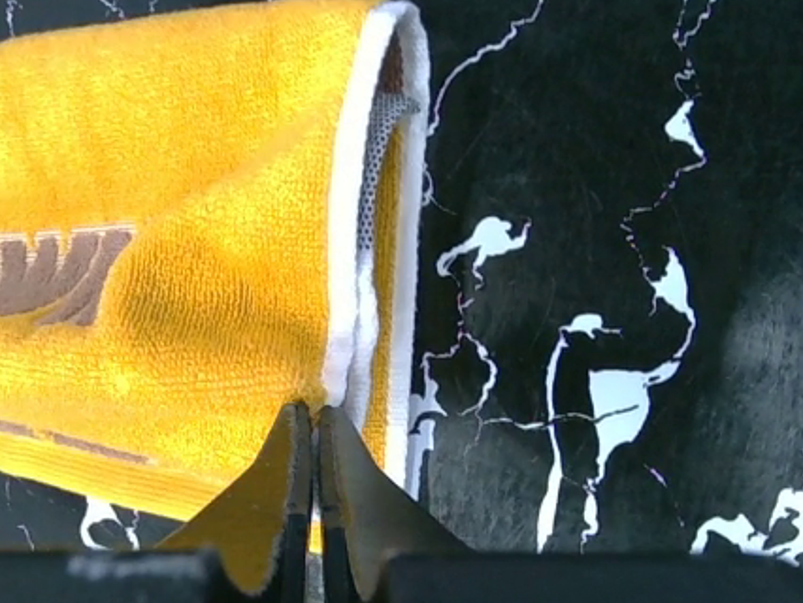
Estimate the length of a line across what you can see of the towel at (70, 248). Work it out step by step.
Physical size ~ 13.0 cm
Endpoints: (70, 31), (70, 488)
Size in pixels = 488 - 31 = 457 px
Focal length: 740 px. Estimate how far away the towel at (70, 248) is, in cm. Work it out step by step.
Distance from the camera = focal length * physical size / size in pixels = 740 * 13.0 / 457 = 21.1 cm
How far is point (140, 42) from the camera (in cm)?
18.4
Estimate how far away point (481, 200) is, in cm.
17.6
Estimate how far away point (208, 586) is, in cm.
3.6
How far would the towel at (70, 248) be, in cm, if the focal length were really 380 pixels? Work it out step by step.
Distance from the camera = focal length * physical size / size in pixels = 380 * 13.0 / 457 = 10.8 cm
